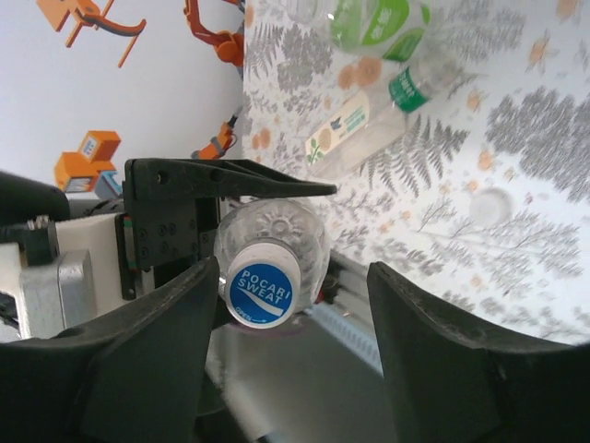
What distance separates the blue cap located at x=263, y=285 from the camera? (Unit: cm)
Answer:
13.8 cm.
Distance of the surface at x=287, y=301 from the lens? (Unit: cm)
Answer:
13.9 cm.
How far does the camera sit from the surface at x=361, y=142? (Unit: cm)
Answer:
41.2 cm.
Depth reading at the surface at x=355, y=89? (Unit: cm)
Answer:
48.0 cm.
